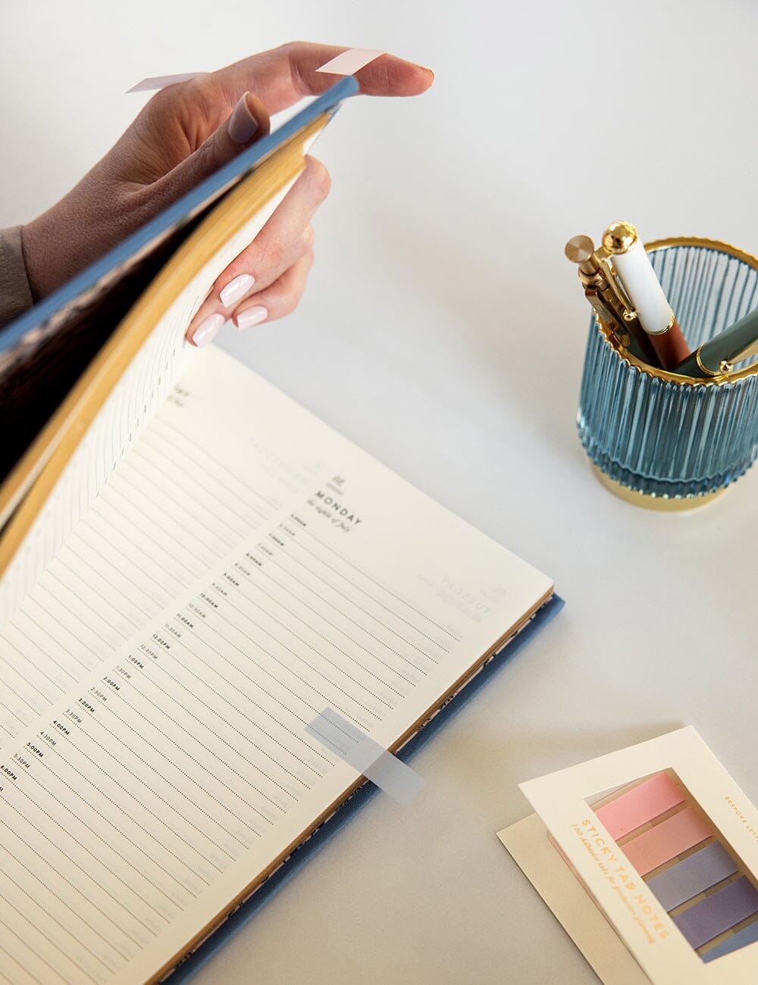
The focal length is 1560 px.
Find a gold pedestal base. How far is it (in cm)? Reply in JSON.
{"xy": [653, 498], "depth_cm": 65.3}
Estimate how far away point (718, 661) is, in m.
0.62
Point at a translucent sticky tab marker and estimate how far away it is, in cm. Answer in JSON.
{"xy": [366, 755], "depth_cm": 58.9}
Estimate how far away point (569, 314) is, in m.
0.71
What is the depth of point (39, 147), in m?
0.80
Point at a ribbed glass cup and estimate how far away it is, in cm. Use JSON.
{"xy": [671, 406], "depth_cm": 60.7}
